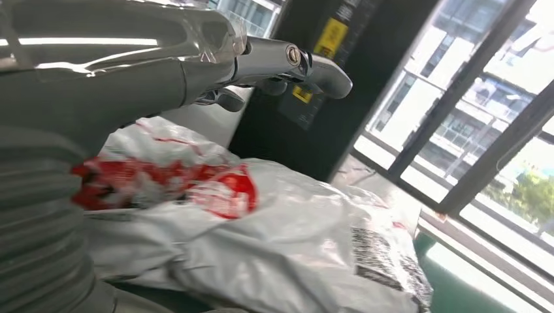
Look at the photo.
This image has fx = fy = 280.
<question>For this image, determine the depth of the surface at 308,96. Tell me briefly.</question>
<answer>It's 24.5 cm away.</answer>
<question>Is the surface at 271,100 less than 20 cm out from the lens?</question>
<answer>Nope</answer>
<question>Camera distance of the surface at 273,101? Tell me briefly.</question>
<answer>Around 26.6 cm.</answer>
